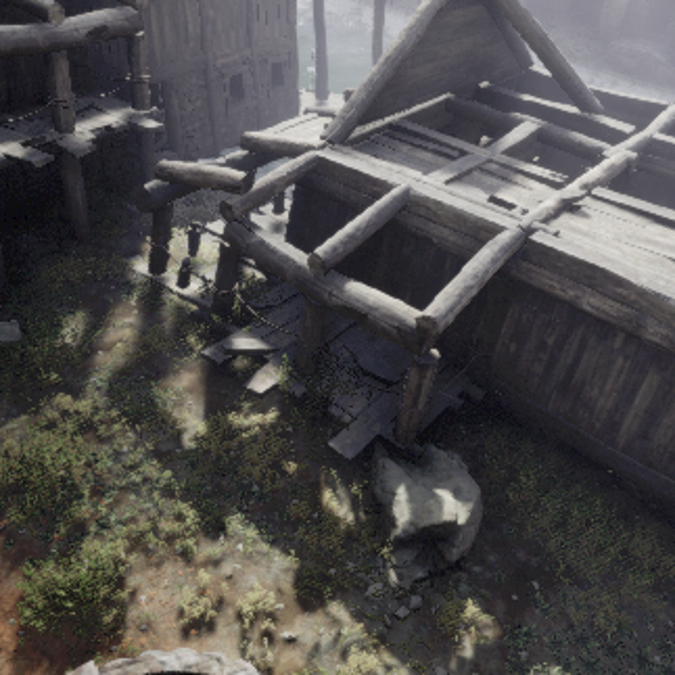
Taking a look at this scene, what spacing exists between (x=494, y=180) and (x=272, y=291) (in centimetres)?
512

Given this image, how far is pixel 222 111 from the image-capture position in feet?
71.4

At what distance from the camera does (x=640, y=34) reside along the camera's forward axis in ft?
115

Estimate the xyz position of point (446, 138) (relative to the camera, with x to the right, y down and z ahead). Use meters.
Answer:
(2.30, -4.25, 13.96)

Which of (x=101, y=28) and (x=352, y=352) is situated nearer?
(x=352, y=352)

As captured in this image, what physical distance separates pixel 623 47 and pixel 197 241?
28.9 meters

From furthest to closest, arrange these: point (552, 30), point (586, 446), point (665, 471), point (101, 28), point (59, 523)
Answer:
point (552, 30)
point (101, 28)
point (586, 446)
point (665, 471)
point (59, 523)

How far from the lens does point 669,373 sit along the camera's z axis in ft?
33.3

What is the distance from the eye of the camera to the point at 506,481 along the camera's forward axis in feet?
37.1

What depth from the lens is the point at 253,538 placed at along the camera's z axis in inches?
405

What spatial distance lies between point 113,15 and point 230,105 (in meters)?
7.79

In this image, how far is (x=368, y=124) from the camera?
14.2 meters

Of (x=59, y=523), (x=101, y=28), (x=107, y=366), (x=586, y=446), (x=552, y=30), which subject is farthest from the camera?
(x=552, y=30)

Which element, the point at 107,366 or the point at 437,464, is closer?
the point at 437,464

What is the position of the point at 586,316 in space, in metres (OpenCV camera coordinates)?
(3.95, -0.37, 10.67)

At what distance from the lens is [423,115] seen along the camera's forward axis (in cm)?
1537

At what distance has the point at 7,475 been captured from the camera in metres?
10.6

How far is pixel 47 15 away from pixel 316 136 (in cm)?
592

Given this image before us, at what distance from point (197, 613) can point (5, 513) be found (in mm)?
3416

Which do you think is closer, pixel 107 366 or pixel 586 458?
pixel 586 458

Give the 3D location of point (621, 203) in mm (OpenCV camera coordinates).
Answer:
(5115, -2448, 11954)

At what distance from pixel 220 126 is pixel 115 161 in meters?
4.62

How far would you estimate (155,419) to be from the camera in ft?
39.0
